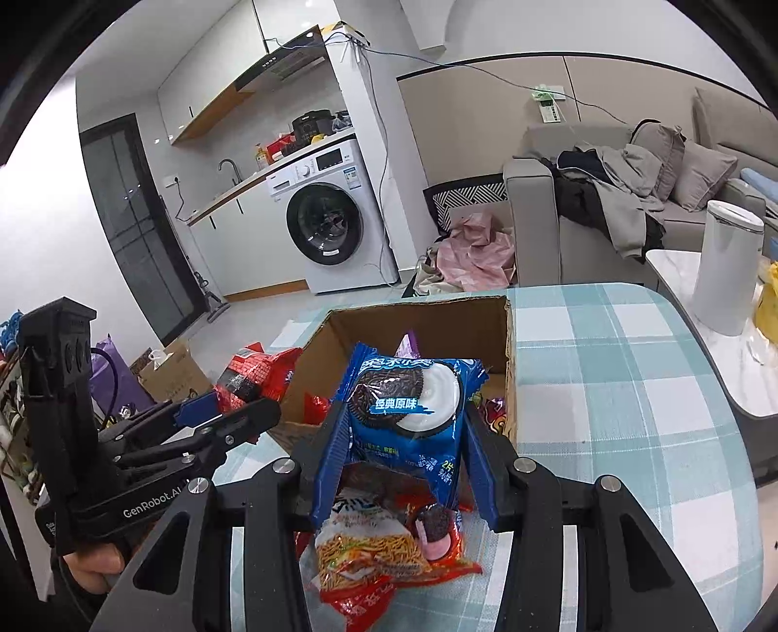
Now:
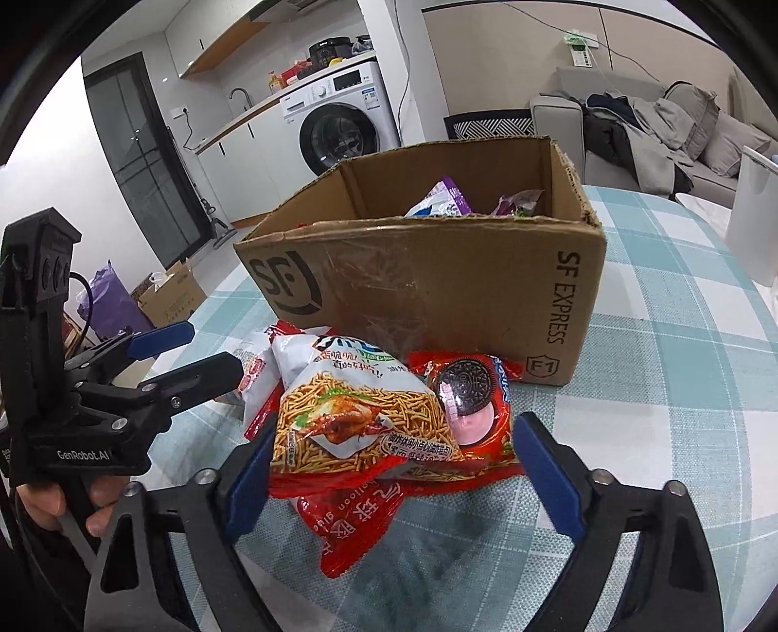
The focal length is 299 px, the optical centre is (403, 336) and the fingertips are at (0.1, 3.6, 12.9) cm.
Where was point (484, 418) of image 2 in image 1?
[444, 543]
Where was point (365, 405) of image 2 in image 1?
[367, 551]
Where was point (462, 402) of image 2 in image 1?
[430, 533]
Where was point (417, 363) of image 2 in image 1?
[400, 504]
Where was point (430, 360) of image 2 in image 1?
[408, 503]
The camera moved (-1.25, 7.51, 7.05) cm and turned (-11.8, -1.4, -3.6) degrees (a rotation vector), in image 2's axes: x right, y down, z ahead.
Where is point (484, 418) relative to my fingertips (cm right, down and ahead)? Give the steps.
Same point in image 1: (444, 543)
Lens distortion: large, but it mostly cancels out here
Corrected for the turn = (444, 543) rotated by (11.8, 1.4, 3.6) degrees = (437, 465)
Disparity in x = 437 − 484 = -47 px
Pixels from centre = 437 − 403 = 34 px
Depth = (focal length × move right − pixels from centre × move ahead) / disparity = (299 × (-1.25) − 34 × 7.05) / (-47) = (-373.75 − 239.7) / (-47) = -613.45 / (-47) = 13.1 cm
Right of the camera ≈ 3.8 cm
Down from the camera ≈ 3.8 cm
Offset = (right, down, depth) − fingertips = (3.8, 3.8, 13.1) − (0.1, 3.6, 12.9) = (3.7, 0.2, 0.2) cm
Would the fingertips close on that exact spot? maybe
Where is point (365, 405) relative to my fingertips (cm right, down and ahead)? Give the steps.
Same point in image 1: (367, 551)
Lens distortion: too large to triangulate
Depth by eye ≈ 10.4 cm
Right of the camera = (x − centre x) × depth / focal length = (365 − 403) × 10.4 / 299 = -1.3 cm
Down from the camera = (y − centre y) × depth / focal length = (405 − 336) × 10.4 / 299 = 2.4 cm
Offset = (right, down, depth) − fingertips = (-1.3, 2.4, 10.4) − (0.1, 3.6, 12.9) = (-1.4, -1.2, -2.5) cm
Would the fingertips close on that exact spot? maybe
